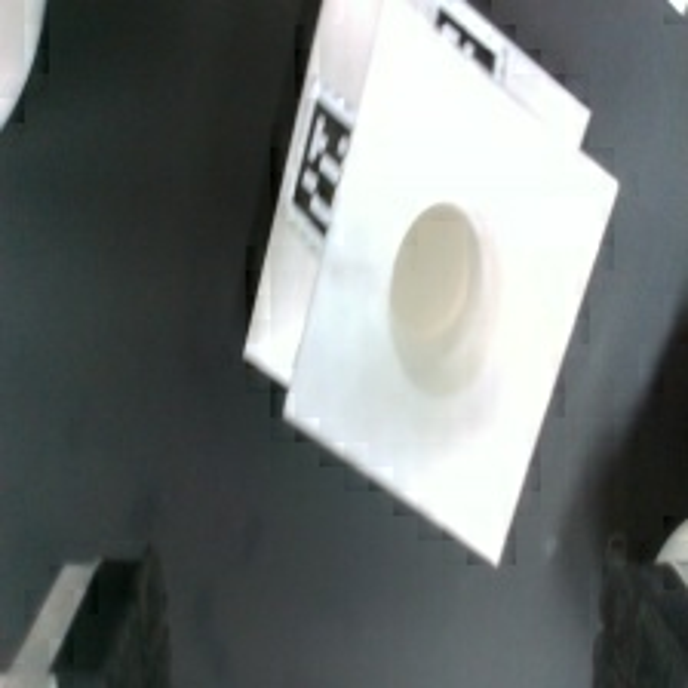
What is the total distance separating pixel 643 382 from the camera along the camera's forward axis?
0.181 m

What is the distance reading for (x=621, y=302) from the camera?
176mm

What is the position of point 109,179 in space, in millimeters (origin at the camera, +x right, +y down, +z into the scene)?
(-82, -30, 166)

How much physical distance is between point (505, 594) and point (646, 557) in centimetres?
5.6

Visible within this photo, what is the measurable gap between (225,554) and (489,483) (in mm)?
112

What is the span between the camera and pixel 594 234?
4.18 inches

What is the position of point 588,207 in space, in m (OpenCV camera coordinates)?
(0.052, -0.016, 0.105)

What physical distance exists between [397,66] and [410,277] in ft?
0.128

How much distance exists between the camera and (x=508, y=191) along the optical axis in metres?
0.105

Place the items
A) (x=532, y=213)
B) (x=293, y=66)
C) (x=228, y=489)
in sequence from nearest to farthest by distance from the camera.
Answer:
(x=532, y=213)
(x=293, y=66)
(x=228, y=489)

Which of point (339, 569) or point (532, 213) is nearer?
point (532, 213)

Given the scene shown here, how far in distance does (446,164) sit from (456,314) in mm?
33

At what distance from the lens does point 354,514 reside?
18.6 cm

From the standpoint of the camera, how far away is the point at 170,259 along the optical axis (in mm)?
170

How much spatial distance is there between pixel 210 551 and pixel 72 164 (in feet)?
0.300

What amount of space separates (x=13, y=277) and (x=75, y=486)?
0.154ft

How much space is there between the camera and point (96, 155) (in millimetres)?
164

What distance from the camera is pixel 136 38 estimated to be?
0.523ft

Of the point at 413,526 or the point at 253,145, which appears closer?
the point at 253,145

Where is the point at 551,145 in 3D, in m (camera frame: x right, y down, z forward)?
(0.043, -0.023, 0.104)

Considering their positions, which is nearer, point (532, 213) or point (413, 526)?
point (532, 213)

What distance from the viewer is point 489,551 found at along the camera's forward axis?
0.381ft

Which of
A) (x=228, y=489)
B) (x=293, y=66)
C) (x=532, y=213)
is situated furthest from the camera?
(x=228, y=489)
